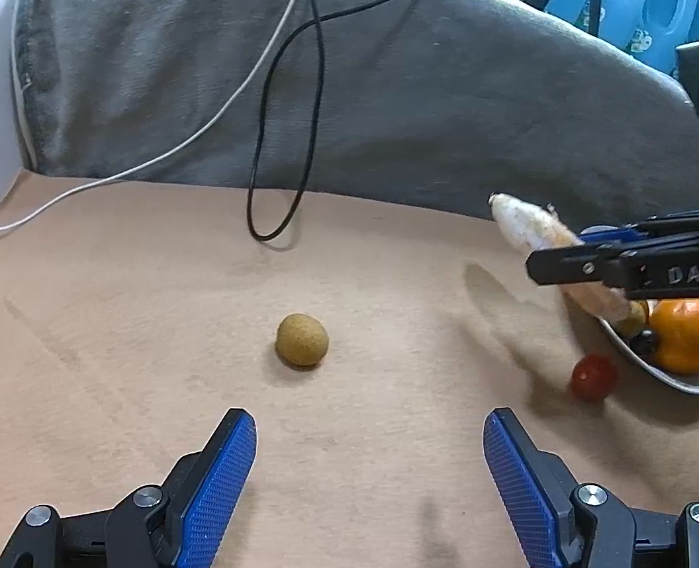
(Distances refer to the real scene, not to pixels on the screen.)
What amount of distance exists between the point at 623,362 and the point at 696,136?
0.239 m

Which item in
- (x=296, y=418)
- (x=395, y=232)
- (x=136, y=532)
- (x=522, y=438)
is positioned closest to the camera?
(x=136, y=532)

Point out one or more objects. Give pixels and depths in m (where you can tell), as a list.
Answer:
- floral plate (682, 381): 0.217 m
- black cable (262, 237)
- white cable (55, 200)
- dark grape (647, 340): 0.226 m
- grey blanket (378, 80): 0.260 m
- red tomato (594, 376): 0.206 m

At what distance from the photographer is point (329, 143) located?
0.294 m

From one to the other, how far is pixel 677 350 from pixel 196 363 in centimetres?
30.9

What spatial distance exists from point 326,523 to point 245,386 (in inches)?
3.01

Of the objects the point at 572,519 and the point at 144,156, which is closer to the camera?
the point at 572,519

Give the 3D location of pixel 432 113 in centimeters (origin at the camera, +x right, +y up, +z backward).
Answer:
(5.9, 12.6, -27.6)

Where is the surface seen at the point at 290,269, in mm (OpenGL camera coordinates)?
(-37, 9, -252)

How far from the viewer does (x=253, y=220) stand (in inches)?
11.08

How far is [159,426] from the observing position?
0.164 metres

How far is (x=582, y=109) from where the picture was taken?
0.866 feet

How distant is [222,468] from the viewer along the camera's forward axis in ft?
0.293

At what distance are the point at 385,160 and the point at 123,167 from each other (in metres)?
0.217

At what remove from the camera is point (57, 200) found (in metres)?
0.266

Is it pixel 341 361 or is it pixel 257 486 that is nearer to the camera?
pixel 257 486

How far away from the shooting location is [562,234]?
0.644 ft

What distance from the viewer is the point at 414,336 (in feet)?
0.760
